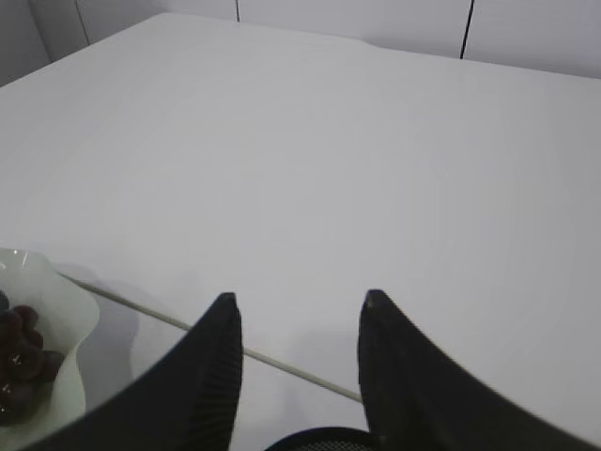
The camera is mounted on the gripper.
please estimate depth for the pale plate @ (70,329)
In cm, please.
About 28.9 cm.
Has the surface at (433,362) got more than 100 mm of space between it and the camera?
No.
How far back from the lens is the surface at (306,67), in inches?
About 26.7 in.
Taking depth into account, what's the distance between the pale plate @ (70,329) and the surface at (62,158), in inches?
About 11.0 in.
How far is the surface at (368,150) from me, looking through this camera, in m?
About 0.501 m.
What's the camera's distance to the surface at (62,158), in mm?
About 506 mm.
